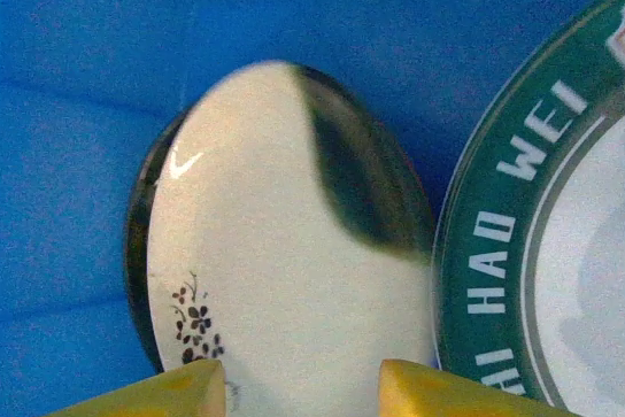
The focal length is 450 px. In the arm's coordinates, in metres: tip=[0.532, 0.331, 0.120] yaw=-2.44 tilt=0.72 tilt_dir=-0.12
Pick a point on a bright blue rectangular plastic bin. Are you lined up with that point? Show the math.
Bright blue rectangular plastic bin: at (110, 30)
Spot straight below the gripper: (423, 316)
Error right in the image ≈ -0.119 m
Error up in the image ≈ 0.121 m
Image right, in the arm's axes = (cos(yaw), sin(yaw)) = (cos(-2.44), sin(-2.44)) = (-0.764, -0.645)
Image up, in the arm's axes = (-sin(yaw), cos(yaw)) = (0.645, -0.764)
Move = error right × image right + error up × image up = -0.119 × (-0.764, -0.645) + 0.121 × (0.645, -0.764) = (0.169, -0.016) m
New position = tip + move = (0.532, 0.331) + (0.169, -0.016) = (0.701, 0.315) m
Distance to move = √(0.169² + (-0.016)²) = 0.170 m
Lined up (within 0.02 m)? 0.170 ≥ 0.02, so no
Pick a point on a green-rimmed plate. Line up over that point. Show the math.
Green-rimmed plate: at (547, 260)
Spot straight below the gripper: (423, 316)
Error right in the image ≈ 0.042 m
Error up in the image ≈ 0.022 m
Image right, in the arm's axes = (cos(yaw), sin(yaw)) = (cos(-2.44), sin(-2.44)) = (-0.764, -0.645)
Image up, in the arm's axes = (-sin(yaw), cos(yaw)) = (0.645, -0.764)
Move = error right × image right + error up × image up = 0.042 × (-0.764, -0.645) + 0.022 × (0.645, -0.764) = (-0.018, -0.044) m
New position = tip + move = (0.532, 0.331) + (-0.018, -0.044) = (0.514, 0.287) m
Distance to move = √((-0.018)² + (-0.044)²) = 0.048 m
Lined up before moving (within 0.02 m)? 0.048 ≥ 0.02, so no
